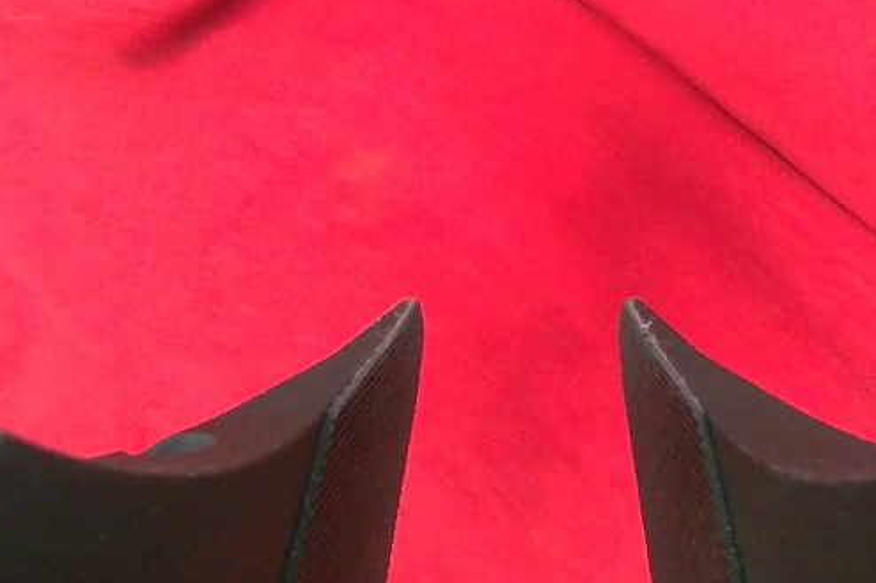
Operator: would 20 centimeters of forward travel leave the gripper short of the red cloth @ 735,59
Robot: no
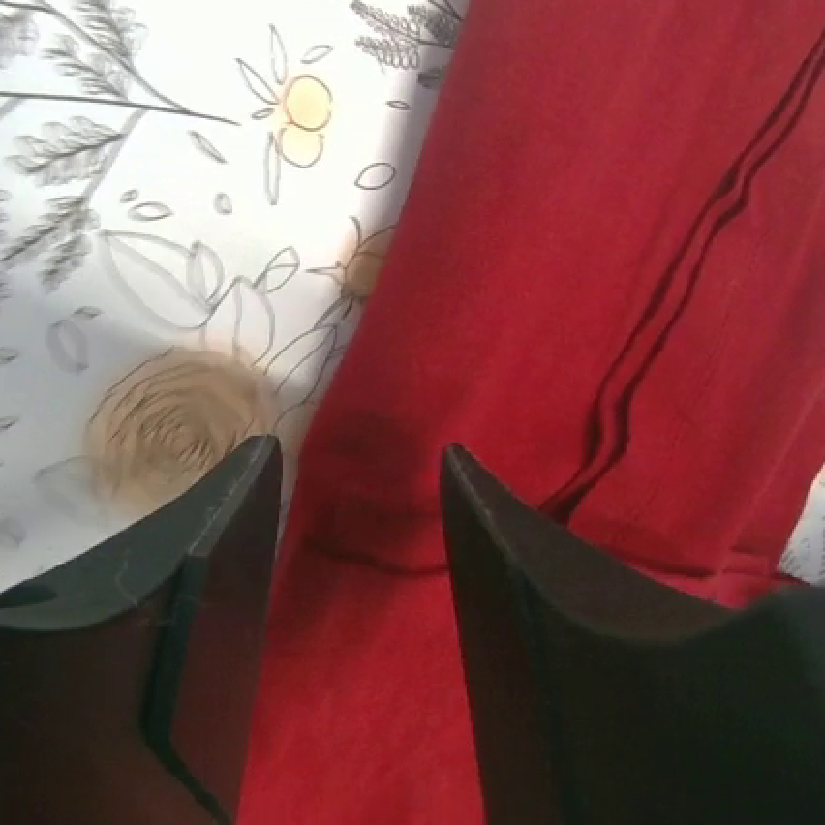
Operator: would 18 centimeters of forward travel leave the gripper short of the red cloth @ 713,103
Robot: no
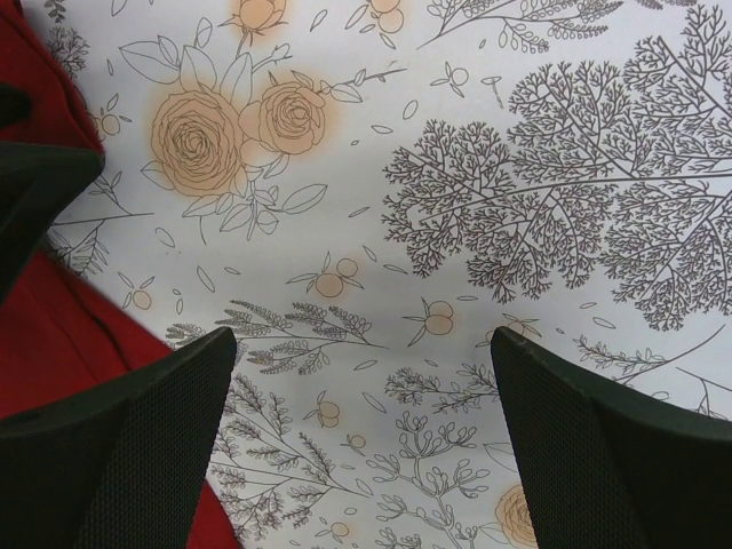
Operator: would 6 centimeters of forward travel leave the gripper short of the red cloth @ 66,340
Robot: no
